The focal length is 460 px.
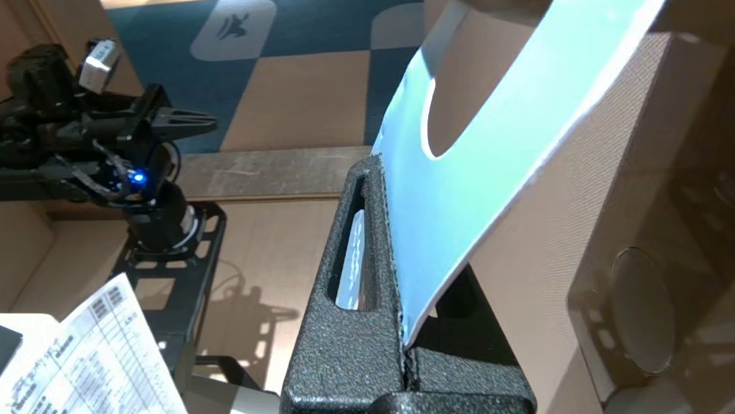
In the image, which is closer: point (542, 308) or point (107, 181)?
point (542, 308)

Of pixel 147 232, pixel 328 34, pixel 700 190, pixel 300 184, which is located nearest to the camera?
pixel 700 190

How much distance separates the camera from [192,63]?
2242 millimetres

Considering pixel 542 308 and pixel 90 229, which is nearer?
pixel 542 308

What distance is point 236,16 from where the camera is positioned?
2.597m

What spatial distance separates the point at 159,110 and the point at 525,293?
17.50 inches

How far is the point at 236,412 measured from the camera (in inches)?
29.80

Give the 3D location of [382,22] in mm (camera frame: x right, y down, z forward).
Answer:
(70, -923, 2298)

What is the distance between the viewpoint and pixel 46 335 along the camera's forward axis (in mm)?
335

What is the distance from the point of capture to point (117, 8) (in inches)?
117.35

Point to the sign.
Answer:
[489, 146]

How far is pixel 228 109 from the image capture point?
74.04 inches

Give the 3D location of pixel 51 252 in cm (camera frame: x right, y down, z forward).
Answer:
(-104.0, 15.1, 145.9)

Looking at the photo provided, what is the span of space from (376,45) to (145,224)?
1732 mm

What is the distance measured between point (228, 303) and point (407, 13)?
175.1 centimetres

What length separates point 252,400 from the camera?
0.790m

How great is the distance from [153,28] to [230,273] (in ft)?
6.657

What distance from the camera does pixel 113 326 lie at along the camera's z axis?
0.400 m
